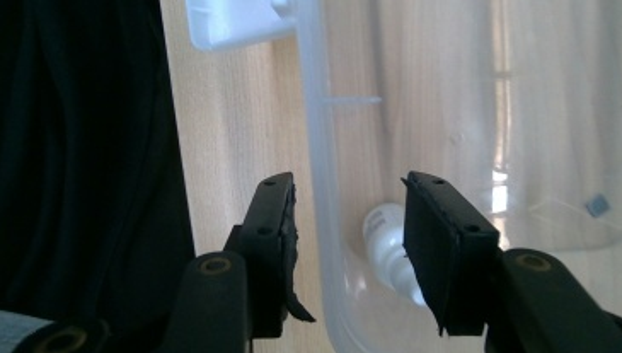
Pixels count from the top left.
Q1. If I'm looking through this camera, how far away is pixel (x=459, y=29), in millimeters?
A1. 196 millimeters, roughly.

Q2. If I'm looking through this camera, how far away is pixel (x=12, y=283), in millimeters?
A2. 236 millimeters, roughly.

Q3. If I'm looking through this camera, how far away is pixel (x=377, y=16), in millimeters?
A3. 198 millimeters, roughly.

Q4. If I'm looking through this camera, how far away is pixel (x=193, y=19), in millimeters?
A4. 140 millimeters, roughly.

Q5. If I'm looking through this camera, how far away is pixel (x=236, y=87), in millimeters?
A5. 209 millimeters, roughly.

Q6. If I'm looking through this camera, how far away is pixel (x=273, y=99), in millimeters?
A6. 209 millimeters, roughly.

